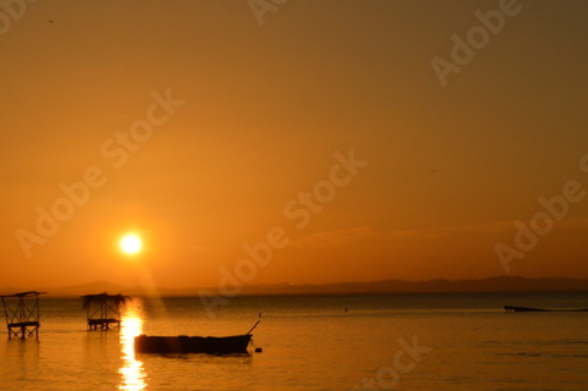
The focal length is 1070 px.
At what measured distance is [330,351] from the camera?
62929 mm

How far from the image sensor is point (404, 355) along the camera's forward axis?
187 ft

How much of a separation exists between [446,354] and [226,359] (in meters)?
11.7

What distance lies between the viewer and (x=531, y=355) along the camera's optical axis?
176ft

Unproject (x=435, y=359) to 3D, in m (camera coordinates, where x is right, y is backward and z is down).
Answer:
(7.03, -52.18, 8.16)

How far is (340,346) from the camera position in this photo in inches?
2656

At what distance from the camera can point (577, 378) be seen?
3940cm

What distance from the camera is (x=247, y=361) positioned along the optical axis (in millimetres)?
55258

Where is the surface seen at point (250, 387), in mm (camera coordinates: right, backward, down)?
(-1563, -39104, 7009)

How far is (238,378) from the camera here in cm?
4351

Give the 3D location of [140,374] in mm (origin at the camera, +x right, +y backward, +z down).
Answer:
(-6477, -46380, 7670)

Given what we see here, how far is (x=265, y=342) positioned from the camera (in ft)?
247

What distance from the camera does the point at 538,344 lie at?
65.5 m
